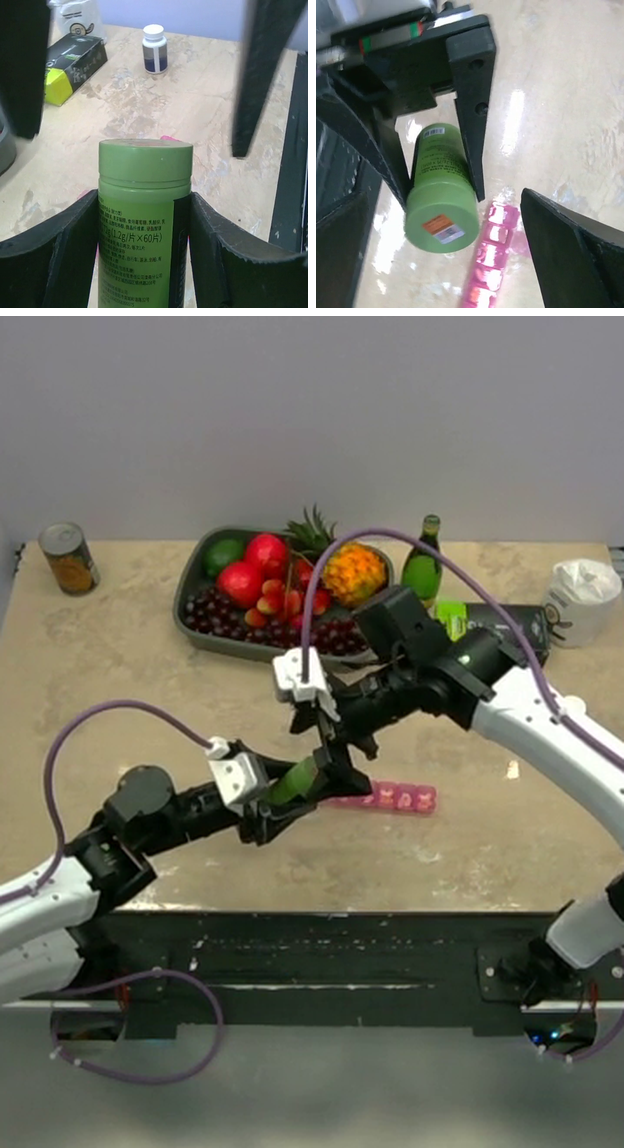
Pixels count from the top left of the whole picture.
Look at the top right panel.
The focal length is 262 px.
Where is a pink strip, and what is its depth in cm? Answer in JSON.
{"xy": [491, 265], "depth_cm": 36.6}
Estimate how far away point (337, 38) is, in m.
0.122
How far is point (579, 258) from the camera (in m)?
0.086
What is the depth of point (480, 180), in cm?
18.3
